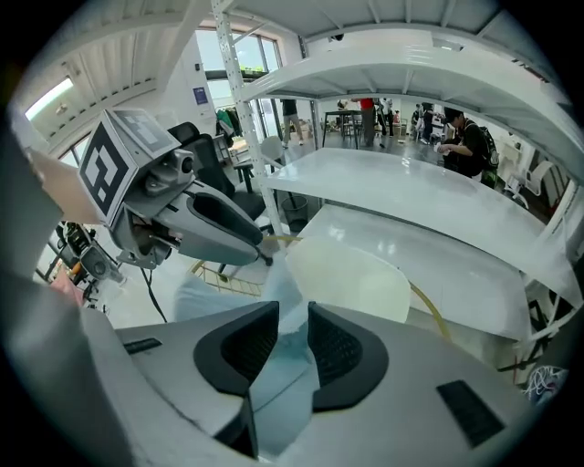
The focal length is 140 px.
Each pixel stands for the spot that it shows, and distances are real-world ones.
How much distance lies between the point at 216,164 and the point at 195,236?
1.152m

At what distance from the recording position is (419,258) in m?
0.664

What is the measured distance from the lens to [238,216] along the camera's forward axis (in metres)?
0.180

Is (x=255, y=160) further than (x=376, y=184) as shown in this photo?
Yes

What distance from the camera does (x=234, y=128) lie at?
115.30 inches

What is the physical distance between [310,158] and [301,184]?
32.4 centimetres

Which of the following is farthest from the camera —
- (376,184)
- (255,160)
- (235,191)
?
(235,191)

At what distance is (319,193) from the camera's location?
1.570 ft

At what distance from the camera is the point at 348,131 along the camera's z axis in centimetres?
300.5

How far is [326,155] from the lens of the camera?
2.392 ft

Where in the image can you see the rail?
(224, 279)

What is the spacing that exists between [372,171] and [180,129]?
1.318m

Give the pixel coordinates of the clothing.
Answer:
[283, 374]

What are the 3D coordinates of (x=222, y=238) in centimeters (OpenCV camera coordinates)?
(-6.6, 0.5, 12.3)

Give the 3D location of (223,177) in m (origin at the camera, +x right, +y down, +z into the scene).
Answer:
(-0.566, -0.459, 1.029)

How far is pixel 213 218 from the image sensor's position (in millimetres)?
178

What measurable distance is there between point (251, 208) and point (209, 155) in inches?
22.63

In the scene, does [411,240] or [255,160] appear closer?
[255,160]

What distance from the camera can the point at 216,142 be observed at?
2878 mm
